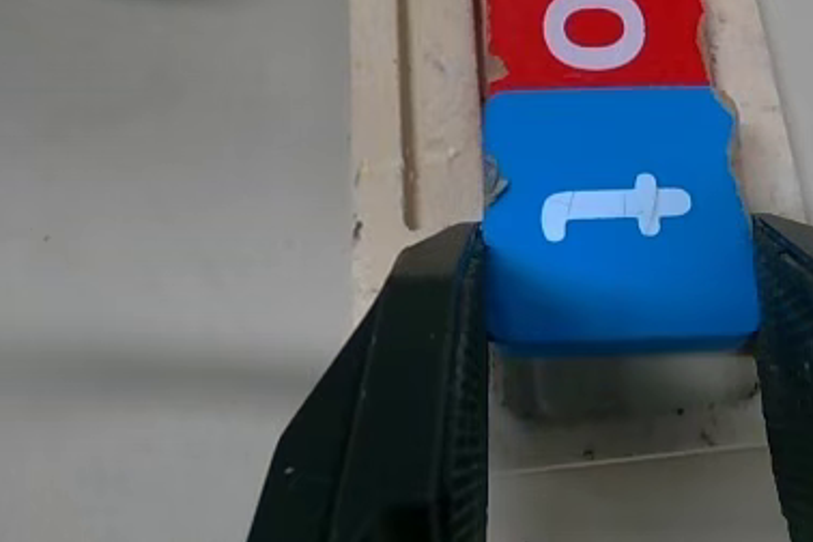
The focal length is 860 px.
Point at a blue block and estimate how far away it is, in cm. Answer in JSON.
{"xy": [616, 224], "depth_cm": 9.4}
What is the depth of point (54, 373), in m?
0.105
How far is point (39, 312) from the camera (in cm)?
10.8
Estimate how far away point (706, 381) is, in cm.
9.9
